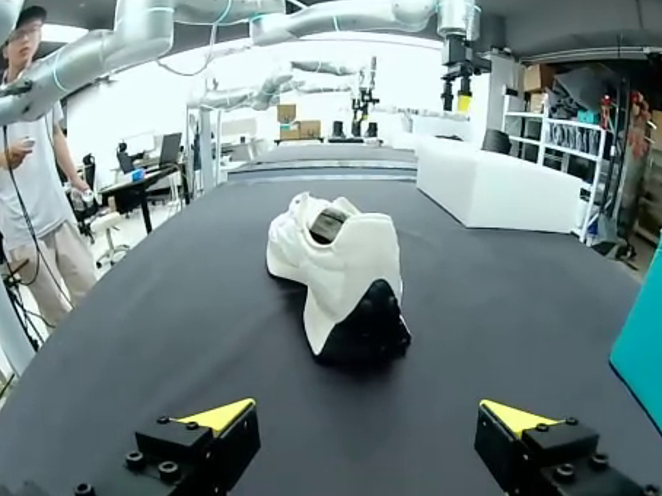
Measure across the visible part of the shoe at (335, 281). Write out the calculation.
Real size ≈ 15.1 cm
Opposite edges: (325, 200), (346, 364)
Size in the image = √((346 - 325)² + (364 - 200)²) = 165 px
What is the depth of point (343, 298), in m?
0.233
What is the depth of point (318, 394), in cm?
22.7
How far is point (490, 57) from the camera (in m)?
3.637
